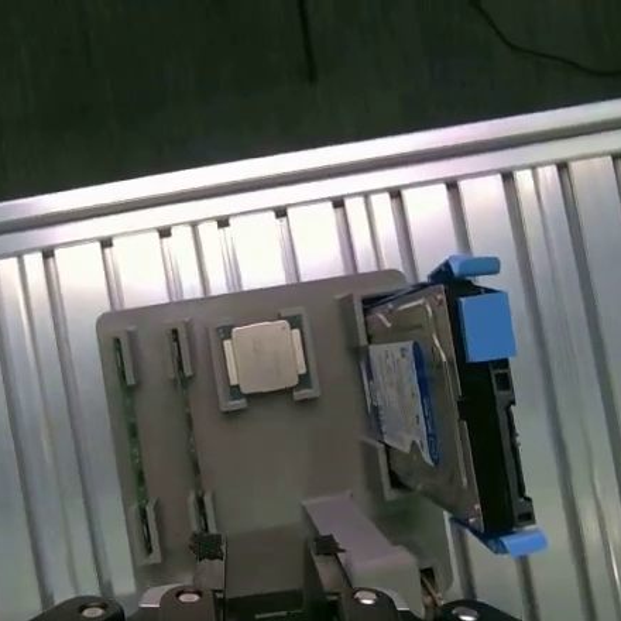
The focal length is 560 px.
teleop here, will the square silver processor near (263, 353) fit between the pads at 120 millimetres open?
Yep

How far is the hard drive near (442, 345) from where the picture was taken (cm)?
It's about 23.0 centimetres away.

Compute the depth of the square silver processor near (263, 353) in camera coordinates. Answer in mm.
353 millimetres from the camera.

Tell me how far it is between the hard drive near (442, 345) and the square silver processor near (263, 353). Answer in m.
~0.141 metres

